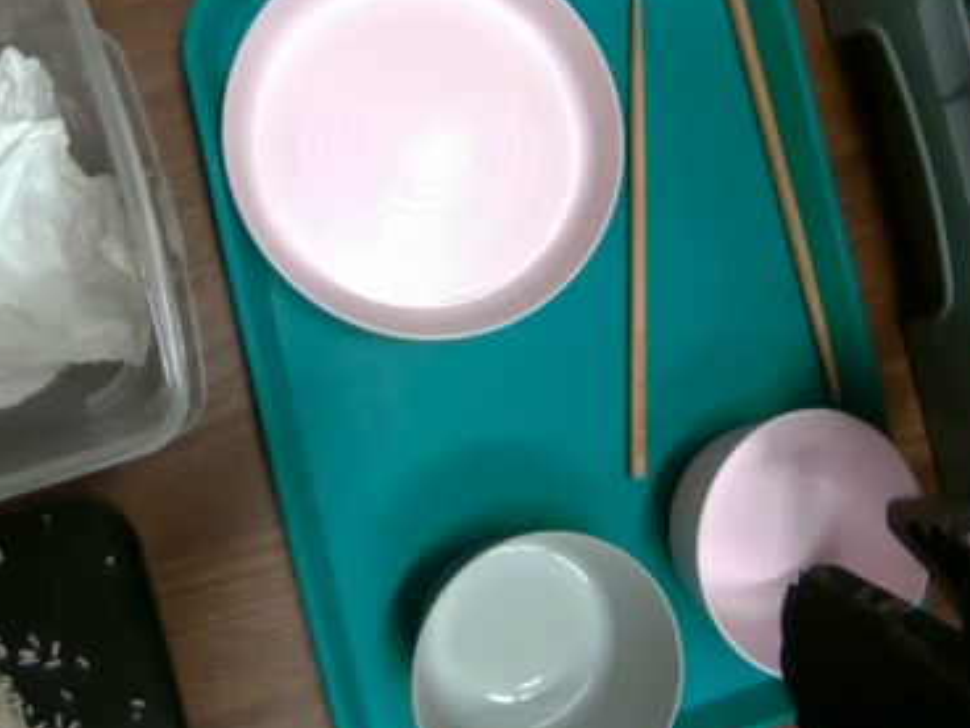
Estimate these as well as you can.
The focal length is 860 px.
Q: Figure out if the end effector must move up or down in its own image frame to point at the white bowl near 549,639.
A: down
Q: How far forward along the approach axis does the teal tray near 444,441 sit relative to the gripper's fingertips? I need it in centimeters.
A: 26.3
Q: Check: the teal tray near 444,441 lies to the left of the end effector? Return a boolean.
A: false
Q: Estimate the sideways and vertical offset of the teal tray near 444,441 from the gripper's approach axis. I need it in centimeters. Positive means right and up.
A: 3.1, -16.8
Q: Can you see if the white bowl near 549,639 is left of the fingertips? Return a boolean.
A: false
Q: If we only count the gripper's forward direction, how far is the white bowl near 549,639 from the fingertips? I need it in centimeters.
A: 21.9
